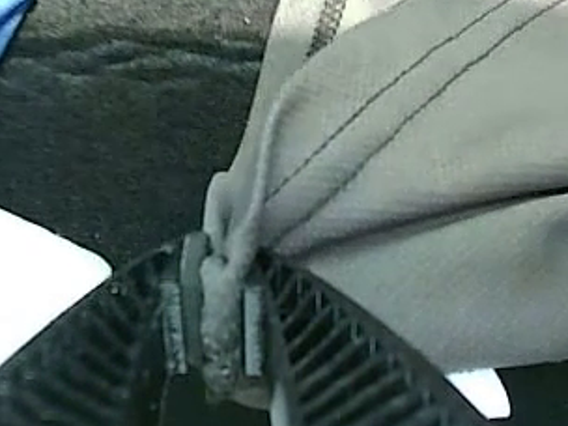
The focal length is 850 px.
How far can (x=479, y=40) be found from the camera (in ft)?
0.616

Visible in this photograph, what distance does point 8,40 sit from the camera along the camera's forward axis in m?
0.220

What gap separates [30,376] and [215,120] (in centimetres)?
13.8

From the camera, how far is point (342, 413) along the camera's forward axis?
0.102m

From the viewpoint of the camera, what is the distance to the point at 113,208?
24.3 cm

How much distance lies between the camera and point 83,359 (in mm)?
109

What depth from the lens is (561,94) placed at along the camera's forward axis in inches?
7.45

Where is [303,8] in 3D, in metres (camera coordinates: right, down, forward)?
(0.005, -0.048, 0.196)

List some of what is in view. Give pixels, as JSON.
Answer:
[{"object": "shirt", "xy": [553, 122]}]

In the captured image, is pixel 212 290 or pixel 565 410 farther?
pixel 565 410

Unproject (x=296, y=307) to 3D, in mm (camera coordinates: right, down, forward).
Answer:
(2, 14, 126)

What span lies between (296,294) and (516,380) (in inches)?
6.03

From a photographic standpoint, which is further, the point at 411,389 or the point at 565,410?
the point at 565,410

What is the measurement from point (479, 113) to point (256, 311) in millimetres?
79

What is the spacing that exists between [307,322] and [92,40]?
0.131 m

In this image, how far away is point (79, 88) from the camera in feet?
0.754

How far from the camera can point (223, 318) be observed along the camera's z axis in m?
0.136

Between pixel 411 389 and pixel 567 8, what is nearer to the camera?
pixel 411 389
